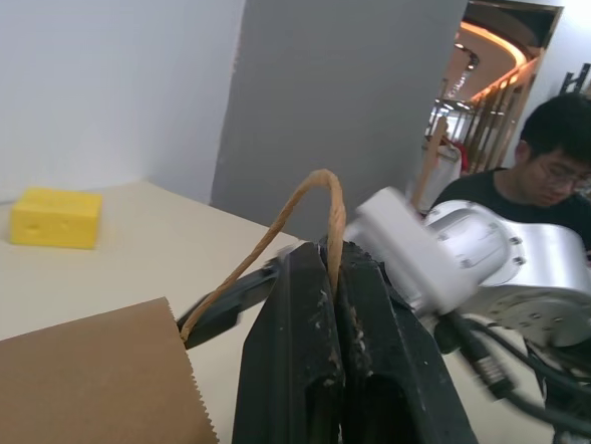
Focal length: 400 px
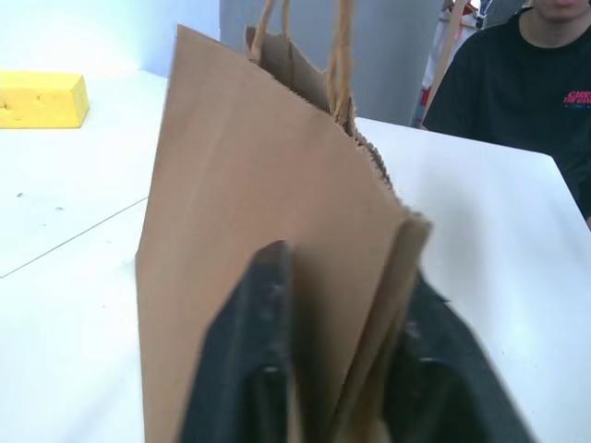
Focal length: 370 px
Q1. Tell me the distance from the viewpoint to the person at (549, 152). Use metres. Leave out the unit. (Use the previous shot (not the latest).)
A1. 0.886

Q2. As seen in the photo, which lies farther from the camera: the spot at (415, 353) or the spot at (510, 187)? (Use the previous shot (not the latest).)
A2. spot at (510, 187)

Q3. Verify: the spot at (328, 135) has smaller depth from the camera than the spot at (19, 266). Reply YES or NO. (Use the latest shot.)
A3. YES

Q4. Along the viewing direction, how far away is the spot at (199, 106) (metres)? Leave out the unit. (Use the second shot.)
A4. 0.170

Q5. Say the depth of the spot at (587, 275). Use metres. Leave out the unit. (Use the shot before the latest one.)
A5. 0.238

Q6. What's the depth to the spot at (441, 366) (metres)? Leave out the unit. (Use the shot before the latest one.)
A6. 0.062

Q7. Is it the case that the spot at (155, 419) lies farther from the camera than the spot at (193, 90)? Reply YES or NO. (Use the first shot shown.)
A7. NO

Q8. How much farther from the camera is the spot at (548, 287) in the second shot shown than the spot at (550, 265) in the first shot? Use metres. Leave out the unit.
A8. 0.048

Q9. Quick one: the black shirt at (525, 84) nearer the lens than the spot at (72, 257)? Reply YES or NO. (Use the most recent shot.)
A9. NO

